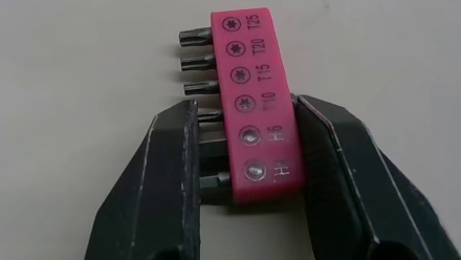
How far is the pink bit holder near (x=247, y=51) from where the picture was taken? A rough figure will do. About 4 in.
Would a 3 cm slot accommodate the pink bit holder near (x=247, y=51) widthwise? Yes.
